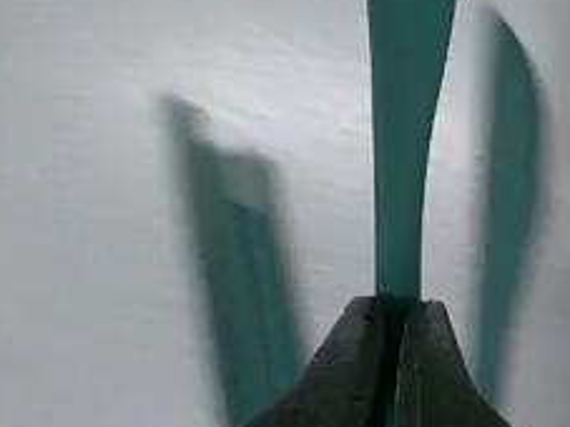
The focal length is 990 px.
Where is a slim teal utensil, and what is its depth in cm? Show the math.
Pixel: (510, 172)
Edge pixels: (501, 385), (517, 39)
Size in the image = √((517 − 501)² + (385 − 39)²) = 346 px
Actual size ≈ 7.5 cm
Depth = focal length × actual size / size in the image = 990 × 7.5 / 346 = 21.5 cm
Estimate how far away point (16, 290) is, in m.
0.250
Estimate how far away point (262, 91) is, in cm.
23.0
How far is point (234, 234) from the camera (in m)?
0.232
